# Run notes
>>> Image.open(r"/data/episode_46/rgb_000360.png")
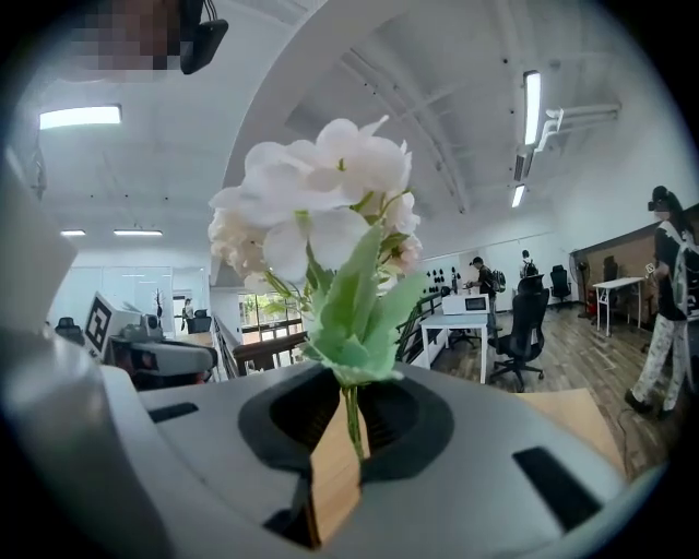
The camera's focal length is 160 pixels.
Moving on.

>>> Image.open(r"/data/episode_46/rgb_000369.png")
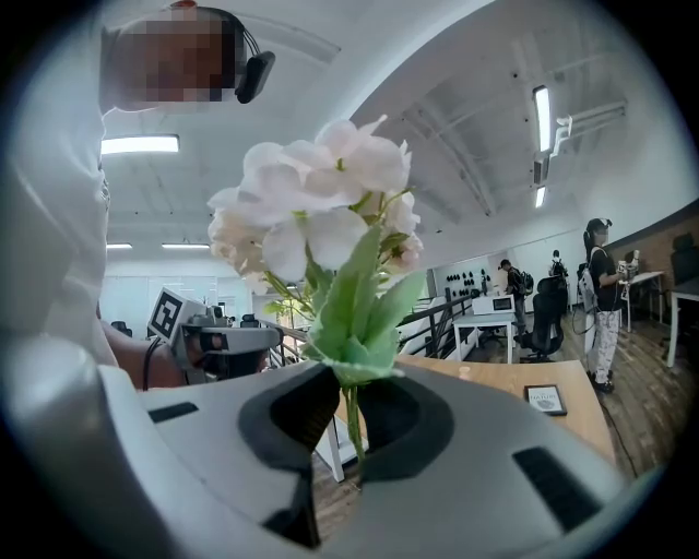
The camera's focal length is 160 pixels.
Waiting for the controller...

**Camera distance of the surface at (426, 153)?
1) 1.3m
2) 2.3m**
2

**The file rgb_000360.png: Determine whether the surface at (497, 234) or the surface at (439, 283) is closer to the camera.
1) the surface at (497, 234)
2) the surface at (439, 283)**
1

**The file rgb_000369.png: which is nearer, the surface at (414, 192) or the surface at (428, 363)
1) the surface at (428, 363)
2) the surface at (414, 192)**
1

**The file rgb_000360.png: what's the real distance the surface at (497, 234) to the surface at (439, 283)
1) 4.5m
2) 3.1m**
2

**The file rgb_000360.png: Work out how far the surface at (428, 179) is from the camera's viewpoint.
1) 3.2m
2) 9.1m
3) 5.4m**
1

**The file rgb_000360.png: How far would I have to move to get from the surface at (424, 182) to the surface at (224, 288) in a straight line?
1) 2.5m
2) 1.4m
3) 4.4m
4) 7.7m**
4

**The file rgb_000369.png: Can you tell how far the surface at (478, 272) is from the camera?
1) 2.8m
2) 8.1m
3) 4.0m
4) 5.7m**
4

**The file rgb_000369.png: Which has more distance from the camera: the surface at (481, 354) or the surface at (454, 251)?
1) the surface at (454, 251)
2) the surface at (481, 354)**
1

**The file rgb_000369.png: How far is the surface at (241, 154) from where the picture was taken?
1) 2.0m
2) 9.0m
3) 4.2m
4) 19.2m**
1

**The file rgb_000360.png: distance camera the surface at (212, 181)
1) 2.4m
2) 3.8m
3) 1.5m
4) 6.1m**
1

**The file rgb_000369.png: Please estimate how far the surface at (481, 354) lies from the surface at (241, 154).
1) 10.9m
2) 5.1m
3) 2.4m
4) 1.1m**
2

